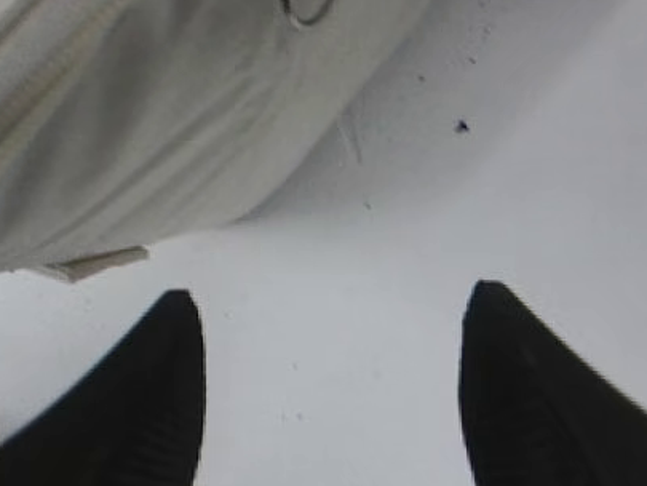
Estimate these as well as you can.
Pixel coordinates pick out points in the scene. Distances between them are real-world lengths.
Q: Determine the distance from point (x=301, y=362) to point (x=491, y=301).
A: 15.4 centimetres
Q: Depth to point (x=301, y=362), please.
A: 26.0 centimetres
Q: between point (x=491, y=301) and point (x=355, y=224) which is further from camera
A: point (x=355, y=224)
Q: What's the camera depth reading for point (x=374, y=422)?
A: 25.4 centimetres
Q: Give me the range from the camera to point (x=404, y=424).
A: 25.0 centimetres
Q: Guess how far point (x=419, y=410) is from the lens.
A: 24.8 centimetres
